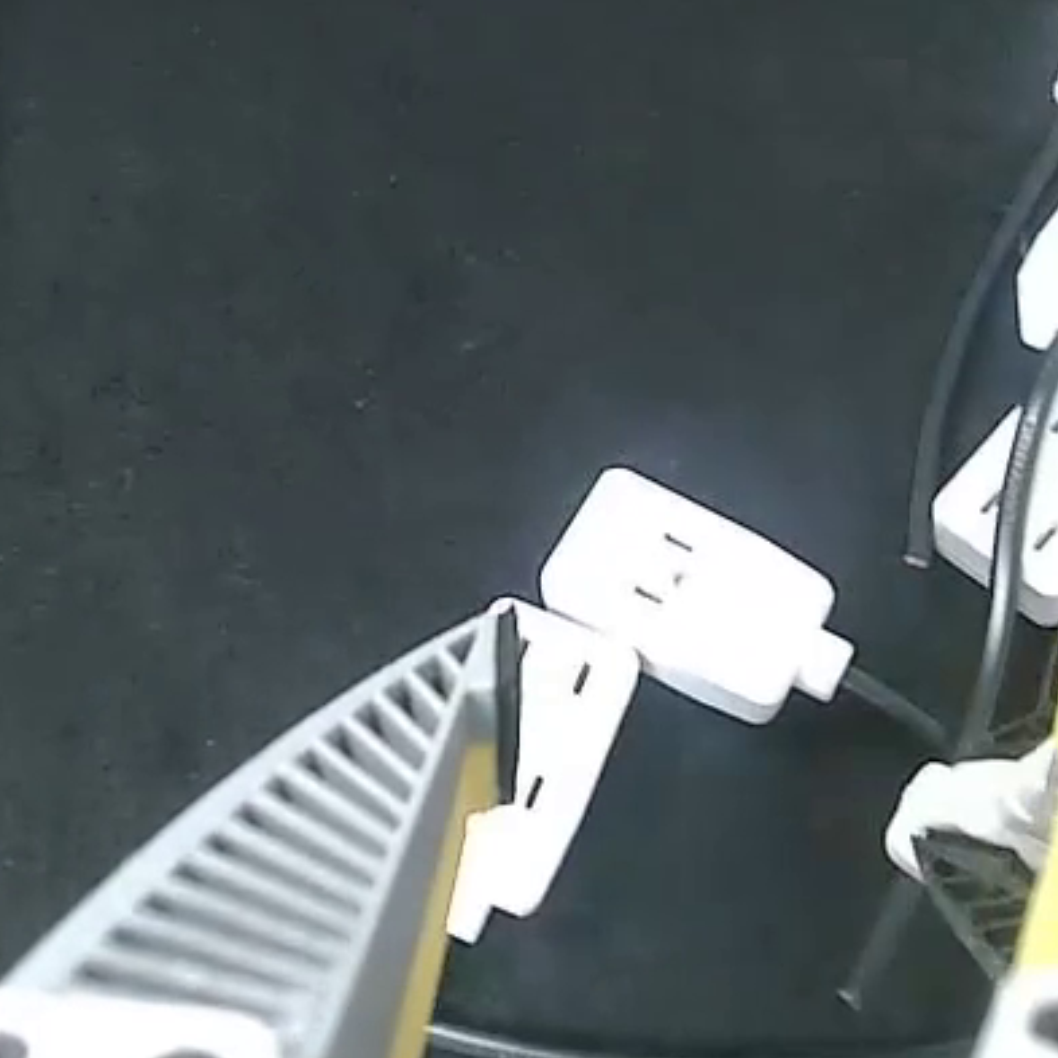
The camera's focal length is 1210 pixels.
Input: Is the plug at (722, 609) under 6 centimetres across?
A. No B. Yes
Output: B.
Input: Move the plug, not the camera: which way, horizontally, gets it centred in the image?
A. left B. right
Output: A.
